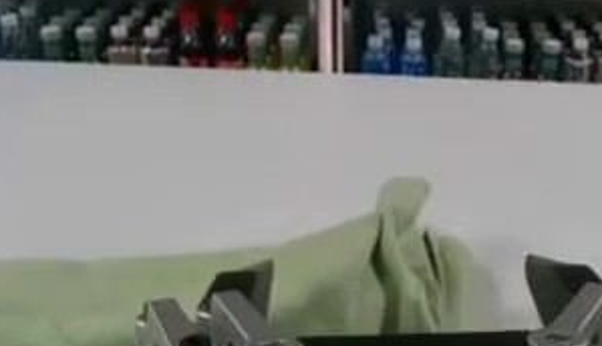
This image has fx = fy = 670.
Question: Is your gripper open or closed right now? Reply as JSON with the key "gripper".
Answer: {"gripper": "open"}

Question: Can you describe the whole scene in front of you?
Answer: A piece of soft fabric in pale green lies on a plain white surface, with my gripper's dark-tipped fingers at the bottom of the view. Behind the surface, rows of bottles in various colours stand on what look like shelves.

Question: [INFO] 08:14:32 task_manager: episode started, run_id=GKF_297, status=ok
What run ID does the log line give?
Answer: The run ID in the log line is GKF_297.

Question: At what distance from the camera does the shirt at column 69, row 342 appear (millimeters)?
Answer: Somewhere near 304 mm.

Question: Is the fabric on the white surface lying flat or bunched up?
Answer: Partly bunched up

